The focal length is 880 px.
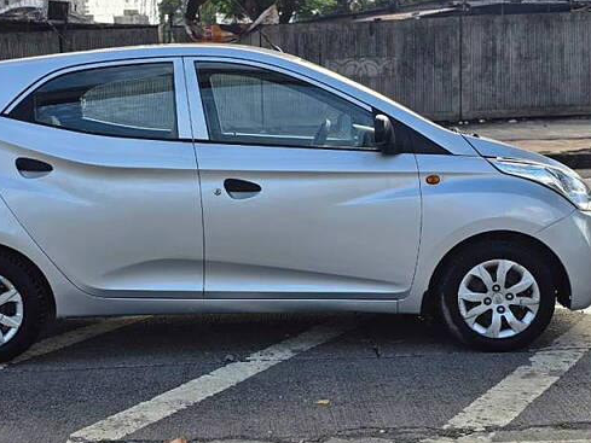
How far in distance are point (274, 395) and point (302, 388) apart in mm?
173

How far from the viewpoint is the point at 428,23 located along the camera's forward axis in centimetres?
1777

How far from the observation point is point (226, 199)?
479cm

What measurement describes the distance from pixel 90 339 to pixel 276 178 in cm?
170

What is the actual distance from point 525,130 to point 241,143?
13.1 metres

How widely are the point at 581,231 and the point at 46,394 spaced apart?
3064 millimetres

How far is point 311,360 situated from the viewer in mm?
5011

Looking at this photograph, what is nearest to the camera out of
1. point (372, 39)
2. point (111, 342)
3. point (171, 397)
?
point (171, 397)

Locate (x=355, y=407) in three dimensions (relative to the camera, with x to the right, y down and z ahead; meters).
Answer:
(0.30, 0.92, 4.33)

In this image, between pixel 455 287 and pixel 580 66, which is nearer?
pixel 455 287

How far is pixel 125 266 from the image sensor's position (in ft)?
15.9

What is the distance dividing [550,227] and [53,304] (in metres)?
2.82

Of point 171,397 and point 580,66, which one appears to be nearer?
point 171,397

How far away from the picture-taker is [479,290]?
4938 mm

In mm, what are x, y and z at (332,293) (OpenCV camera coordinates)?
(210, 408, 4952)

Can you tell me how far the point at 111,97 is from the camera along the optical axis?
494 cm

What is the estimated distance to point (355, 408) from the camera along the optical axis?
4.31m

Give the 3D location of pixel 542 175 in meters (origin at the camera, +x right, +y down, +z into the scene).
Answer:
(1.39, -0.26, 5.03)

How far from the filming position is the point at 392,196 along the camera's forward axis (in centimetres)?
485

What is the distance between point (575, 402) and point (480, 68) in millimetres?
14427

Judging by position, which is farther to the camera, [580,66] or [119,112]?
[580,66]

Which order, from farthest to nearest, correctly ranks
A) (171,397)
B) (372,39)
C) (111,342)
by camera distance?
1. (372,39)
2. (111,342)
3. (171,397)

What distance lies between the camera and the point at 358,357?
16.6 ft
